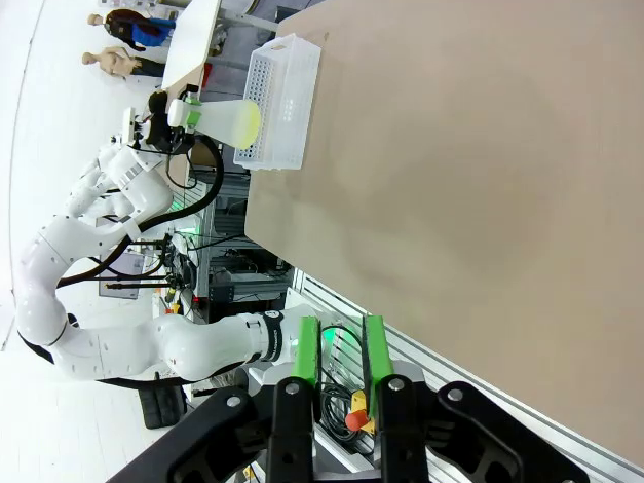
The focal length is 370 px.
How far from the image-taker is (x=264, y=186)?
0.892 m

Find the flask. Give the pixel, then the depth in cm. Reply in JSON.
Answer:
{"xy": [232, 121], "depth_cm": 70.1}

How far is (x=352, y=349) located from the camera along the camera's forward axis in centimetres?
82.0

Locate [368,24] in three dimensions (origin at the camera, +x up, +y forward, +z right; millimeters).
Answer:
(395, 595, 83)

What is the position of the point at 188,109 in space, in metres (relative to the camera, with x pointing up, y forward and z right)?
(0.245, 0.633, -0.247)

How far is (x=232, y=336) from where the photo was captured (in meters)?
0.765

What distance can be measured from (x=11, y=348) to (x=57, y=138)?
2.550 metres

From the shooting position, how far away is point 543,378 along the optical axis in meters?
0.346

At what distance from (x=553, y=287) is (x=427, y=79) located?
1.096ft

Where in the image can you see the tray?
(277, 97)

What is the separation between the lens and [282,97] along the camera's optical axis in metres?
0.696

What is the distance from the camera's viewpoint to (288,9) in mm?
1918

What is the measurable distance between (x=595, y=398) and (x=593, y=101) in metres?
0.315

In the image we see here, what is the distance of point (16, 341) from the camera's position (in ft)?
10.249

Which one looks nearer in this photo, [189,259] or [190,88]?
[190,88]

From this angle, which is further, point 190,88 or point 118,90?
point 118,90

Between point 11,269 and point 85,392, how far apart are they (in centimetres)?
217.2

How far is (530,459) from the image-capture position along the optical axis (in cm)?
6.8

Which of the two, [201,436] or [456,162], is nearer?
[201,436]
